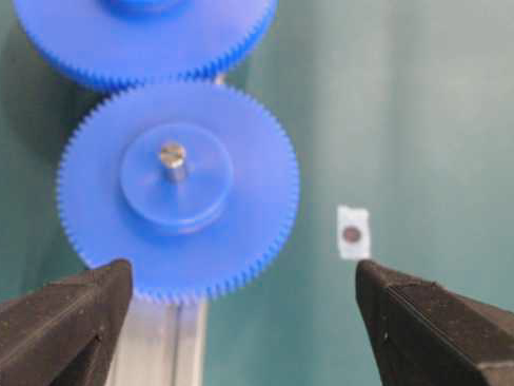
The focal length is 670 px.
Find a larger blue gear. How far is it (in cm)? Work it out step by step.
Position in the image: (109, 46)
Edges: (35, 45), (254, 45)
Span in pixels = 254 − 35 = 219 px
True span ≈ 12.5 cm
Distance from the camera = focal length × true span ÷ span in pixels = 670 × 12.5 ÷ 219 = 38.2 cm
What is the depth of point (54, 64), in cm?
38.6
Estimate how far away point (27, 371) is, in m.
0.10
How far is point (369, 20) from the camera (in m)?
0.45
